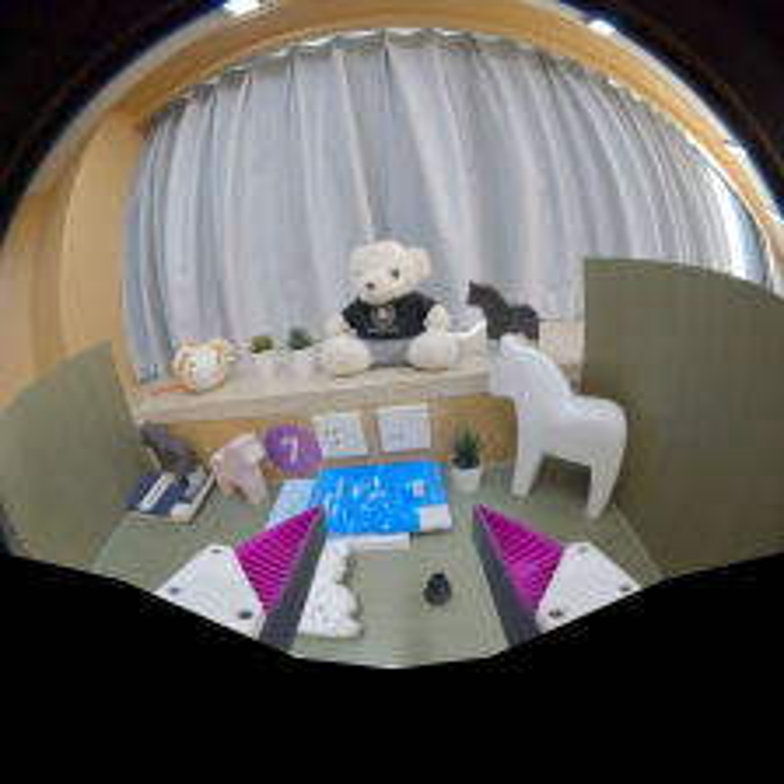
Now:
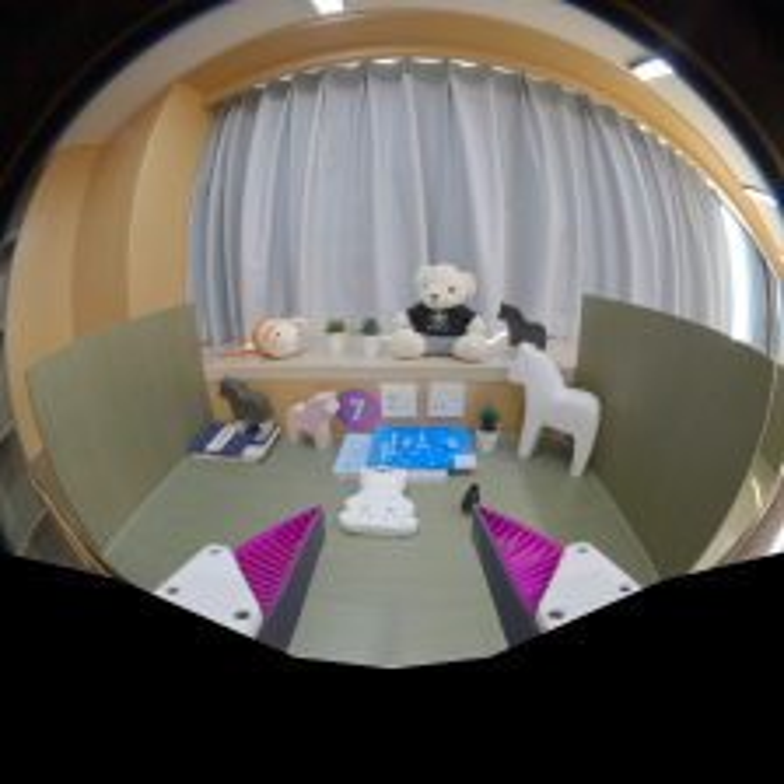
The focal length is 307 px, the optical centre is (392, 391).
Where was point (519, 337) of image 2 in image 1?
[500, 328]
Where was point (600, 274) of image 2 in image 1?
[592, 240]
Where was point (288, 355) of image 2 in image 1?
[212, 387]
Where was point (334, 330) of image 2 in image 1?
[261, 349]
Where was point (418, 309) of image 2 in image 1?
[355, 307]
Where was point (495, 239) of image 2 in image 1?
[457, 207]
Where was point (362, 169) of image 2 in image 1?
[292, 154]
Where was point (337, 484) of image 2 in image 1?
hidden
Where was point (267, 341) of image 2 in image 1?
[183, 374]
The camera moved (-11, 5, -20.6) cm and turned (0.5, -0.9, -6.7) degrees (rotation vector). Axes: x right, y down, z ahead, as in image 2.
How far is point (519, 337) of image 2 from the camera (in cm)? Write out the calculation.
Match in image 1: (500, 328)
Lens distortion: too large to triangulate
Depth by eye ≈ 75.6 cm
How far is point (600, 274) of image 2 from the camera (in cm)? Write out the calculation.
Match in image 1: (592, 240)
Lens distortion: too large to triangulate
Depth by eye ≈ 101.1 cm
